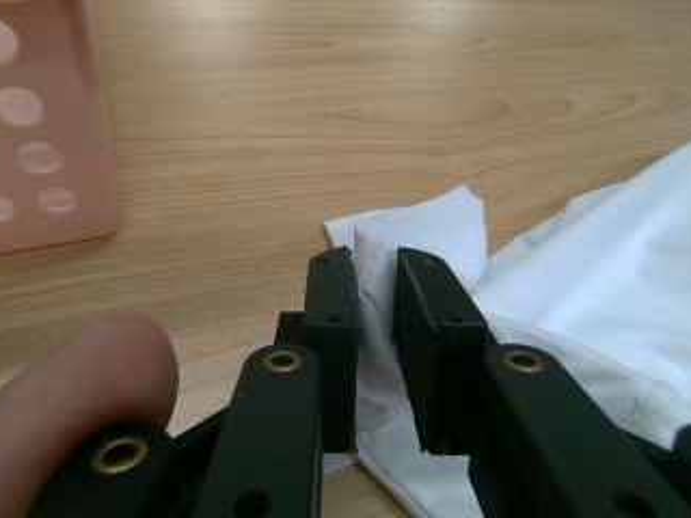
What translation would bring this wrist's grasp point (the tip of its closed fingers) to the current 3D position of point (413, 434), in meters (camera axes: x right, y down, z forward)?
(0.009, 0.033, -0.005)

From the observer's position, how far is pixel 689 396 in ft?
0.459

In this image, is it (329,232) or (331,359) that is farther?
(329,232)

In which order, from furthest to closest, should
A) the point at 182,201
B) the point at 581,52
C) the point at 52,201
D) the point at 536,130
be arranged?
the point at 581,52 > the point at 536,130 > the point at 182,201 > the point at 52,201

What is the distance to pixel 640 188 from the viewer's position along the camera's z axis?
20.6 cm

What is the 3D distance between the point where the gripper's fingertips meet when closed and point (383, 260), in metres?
0.010

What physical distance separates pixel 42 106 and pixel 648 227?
0.688 ft

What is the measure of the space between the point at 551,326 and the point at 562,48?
217 mm

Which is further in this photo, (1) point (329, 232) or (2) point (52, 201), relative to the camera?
(1) point (329, 232)

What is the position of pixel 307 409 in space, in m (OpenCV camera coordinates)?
(-0.005, 0.020, 0.061)

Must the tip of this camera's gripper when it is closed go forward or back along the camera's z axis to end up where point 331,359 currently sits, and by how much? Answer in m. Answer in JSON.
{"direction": "back", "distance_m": 0.036}

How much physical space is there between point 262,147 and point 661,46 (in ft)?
0.998

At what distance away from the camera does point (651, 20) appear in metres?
0.351

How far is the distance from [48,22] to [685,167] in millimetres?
254

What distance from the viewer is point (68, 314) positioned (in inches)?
5.16

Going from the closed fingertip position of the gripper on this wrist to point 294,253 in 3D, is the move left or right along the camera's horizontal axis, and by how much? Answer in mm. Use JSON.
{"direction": "left", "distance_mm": 24}

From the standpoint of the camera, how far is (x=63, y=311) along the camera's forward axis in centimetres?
13.1

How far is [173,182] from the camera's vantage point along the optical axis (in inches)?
6.62

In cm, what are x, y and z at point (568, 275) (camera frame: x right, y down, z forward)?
(8.2, 0.6, 17.3)

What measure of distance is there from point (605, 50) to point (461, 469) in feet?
1.001

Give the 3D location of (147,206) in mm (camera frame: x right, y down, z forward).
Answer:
(-68, -18, 159)

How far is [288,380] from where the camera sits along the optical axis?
6.7 cm

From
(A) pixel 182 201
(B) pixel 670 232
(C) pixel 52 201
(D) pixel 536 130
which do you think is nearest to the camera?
(C) pixel 52 201

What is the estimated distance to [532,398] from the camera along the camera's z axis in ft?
0.207

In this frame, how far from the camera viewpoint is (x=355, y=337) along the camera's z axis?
0.079 metres

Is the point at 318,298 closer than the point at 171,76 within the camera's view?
Yes

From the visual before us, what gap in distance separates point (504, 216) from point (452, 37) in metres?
0.141
